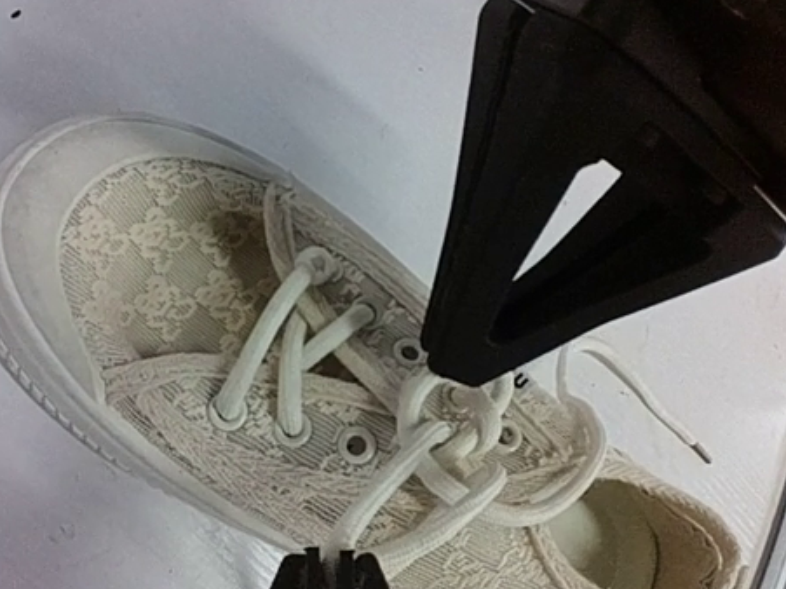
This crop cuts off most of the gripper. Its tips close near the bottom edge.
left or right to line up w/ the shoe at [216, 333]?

For alignment with the shoe, the direction of travel is left.

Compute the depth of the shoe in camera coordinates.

From the lens, the shoe is about 156 mm away.

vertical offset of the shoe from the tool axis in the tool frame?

Viewed through the wrist-mounted camera, the shoe is displaced vertically from the gripper's boresight by 5 mm up.

